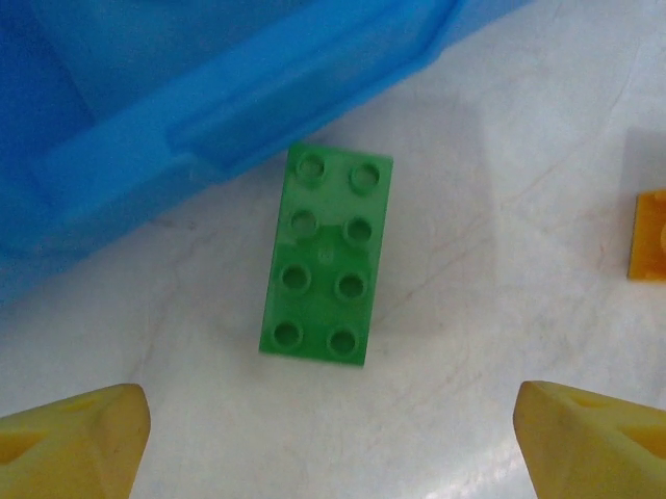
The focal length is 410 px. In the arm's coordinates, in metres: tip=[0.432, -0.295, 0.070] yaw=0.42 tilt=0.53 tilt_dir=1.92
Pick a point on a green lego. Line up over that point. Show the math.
Green lego: pixel (328, 255)
Going straight down, the gripper lands at: (323, 365)
Gap right in the picture ≈ 0.001 m
Gap up in the picture ≈ 0.036 m
Picture right, in the arm's axes = (cos(yaw), sin(yaw)) = (cos(0.42), sin(0.42)) = (0.913, 0.408)
Picture up, in the arm's axes = (-sin(yaw), cos(yaw)) = (-0.408, 0.913)
Move = gap right × picture right + gap up × picture up = 0.001 × (0.913, 0.408) + 0.036 × (-0.408, 0.913) = (-0.014, 0.033) m
New position = tip + move = (0.432, -0.295) + (-0.014, 0.033) = (0.418, -0.262) m
Length of the move = √((-0.014)² + 0.033²) = 0.036 m
Lined up before moving (within 0.02 m)? 0.036 ≥ 0.02, so no
